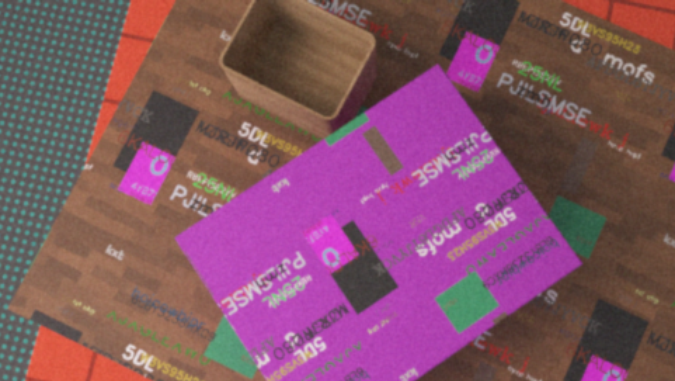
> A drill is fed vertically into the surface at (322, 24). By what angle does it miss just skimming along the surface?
0 degrees
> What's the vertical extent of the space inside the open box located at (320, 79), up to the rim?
55 mm
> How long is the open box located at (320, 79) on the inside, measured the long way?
88 mm
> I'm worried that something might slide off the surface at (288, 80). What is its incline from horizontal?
0 degrees
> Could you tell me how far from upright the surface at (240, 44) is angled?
0 degrees
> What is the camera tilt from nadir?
13 degrees
